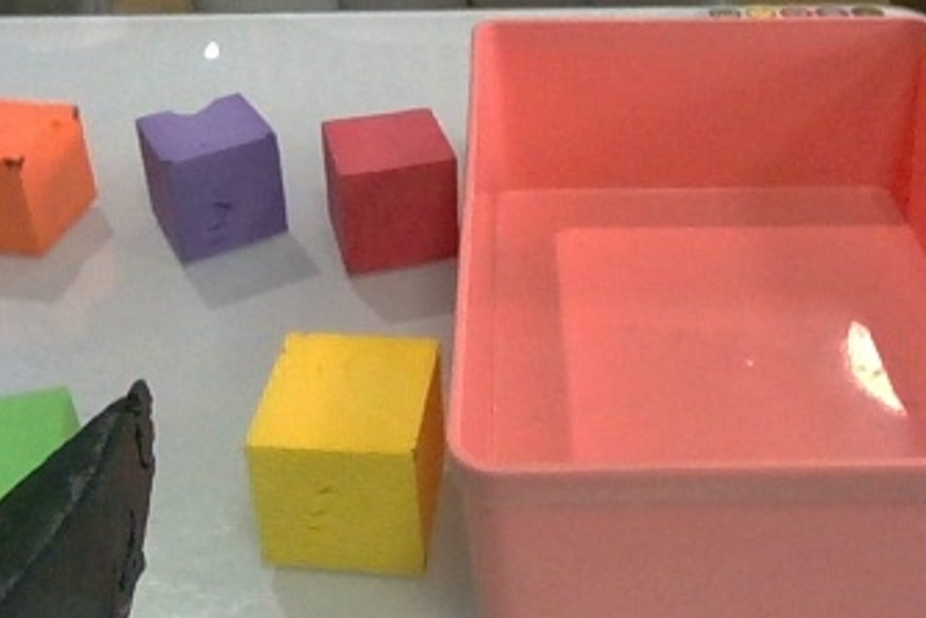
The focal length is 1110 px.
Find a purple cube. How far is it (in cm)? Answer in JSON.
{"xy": [214, 156], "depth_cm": 55.7}
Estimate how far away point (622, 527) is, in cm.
31.8
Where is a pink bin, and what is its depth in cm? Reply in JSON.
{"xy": [788, 286], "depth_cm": 54.6}
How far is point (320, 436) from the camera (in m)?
0.377
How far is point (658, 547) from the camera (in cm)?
32.3
